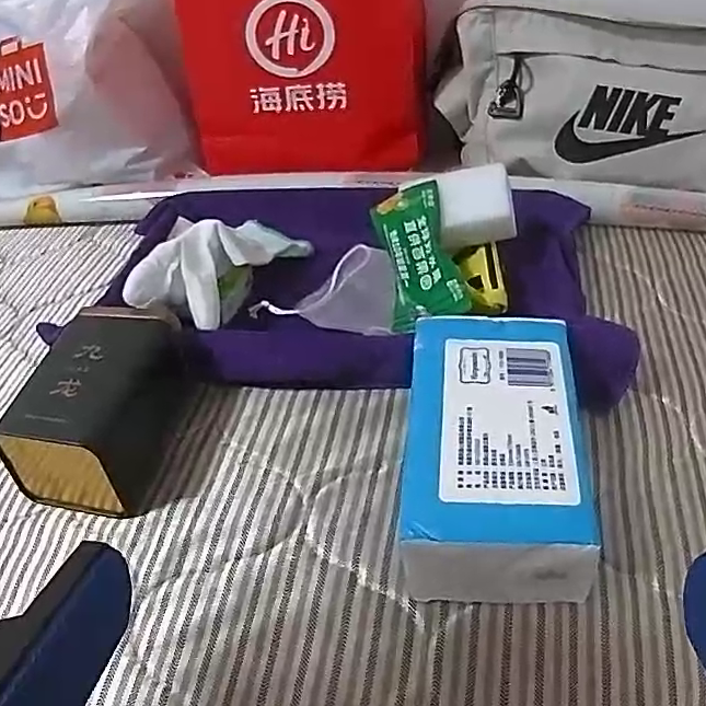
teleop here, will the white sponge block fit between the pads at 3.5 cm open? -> No.
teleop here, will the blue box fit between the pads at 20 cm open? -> Yes.
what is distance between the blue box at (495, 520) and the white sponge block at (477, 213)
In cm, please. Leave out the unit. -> 23.8
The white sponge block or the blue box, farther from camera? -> white sponge block
